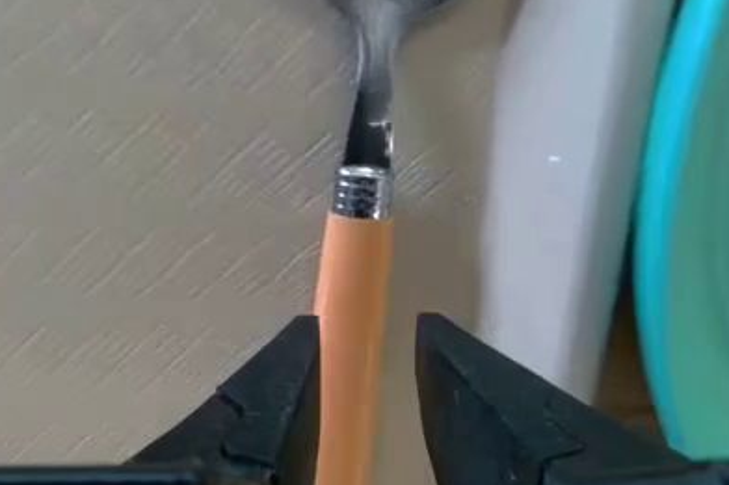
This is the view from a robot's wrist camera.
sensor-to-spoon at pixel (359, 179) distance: 4.7 in.
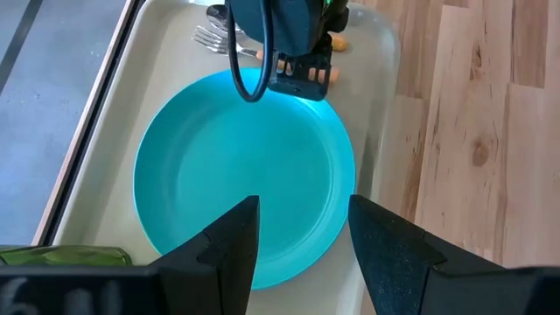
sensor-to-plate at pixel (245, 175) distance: 13.5 in.
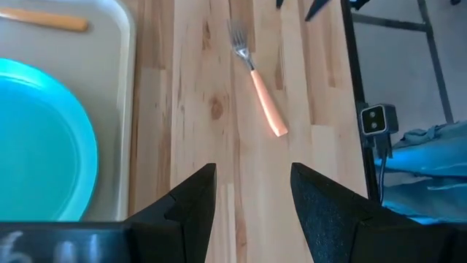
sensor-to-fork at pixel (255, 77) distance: 14.8 in.
